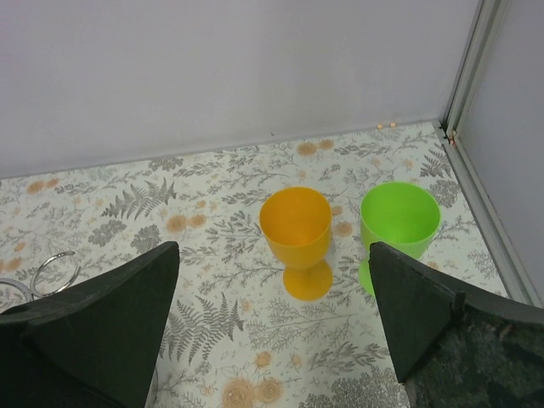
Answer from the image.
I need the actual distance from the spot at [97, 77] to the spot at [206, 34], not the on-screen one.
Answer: 22.3 centimeters.
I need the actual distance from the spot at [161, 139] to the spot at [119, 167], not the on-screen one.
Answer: 11.8 centimeters.
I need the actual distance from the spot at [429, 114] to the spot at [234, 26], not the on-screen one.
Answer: 42.0 centimeters.
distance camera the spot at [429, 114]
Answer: 67.5 centimeters.
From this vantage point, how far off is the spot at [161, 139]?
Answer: 71.6 centimeters.
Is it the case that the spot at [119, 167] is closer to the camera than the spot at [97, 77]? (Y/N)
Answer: N.
